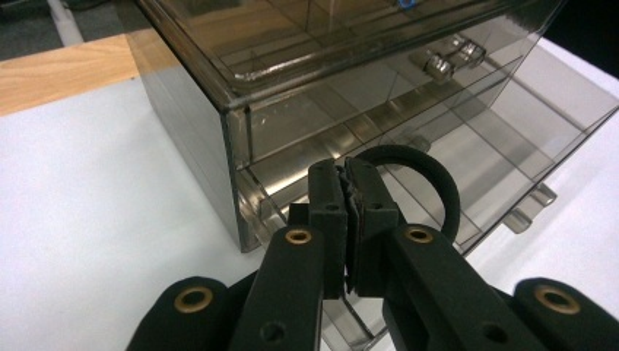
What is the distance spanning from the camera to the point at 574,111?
20.7 centimetres

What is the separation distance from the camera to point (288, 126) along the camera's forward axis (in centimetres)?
11.0

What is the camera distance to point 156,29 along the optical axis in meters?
0.108

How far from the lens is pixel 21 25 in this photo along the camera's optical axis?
1.255m

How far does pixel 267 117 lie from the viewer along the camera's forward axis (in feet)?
0.330

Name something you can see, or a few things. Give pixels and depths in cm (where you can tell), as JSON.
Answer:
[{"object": "black ring", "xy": [427, 182]}, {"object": "small handle", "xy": [451, 60], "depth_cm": 15.0}]

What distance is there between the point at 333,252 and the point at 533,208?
0.126 metres

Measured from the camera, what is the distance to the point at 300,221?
9.1cm

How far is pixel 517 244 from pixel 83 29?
161.3cm

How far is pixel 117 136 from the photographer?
0.689 feet

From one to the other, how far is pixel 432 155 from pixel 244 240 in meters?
0.149

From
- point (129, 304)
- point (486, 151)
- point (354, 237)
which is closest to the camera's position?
point (354, 237)

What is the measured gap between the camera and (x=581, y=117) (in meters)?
0.204

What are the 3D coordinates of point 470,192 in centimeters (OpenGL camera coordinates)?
(11.0, -1.1, -21.6)

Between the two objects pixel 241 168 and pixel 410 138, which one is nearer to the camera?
pixel 241 168

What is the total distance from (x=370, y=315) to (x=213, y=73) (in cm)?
13.6

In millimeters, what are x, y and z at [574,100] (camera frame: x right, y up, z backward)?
(173, 49, -206)

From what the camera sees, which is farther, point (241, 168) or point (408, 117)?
point (408, 117)
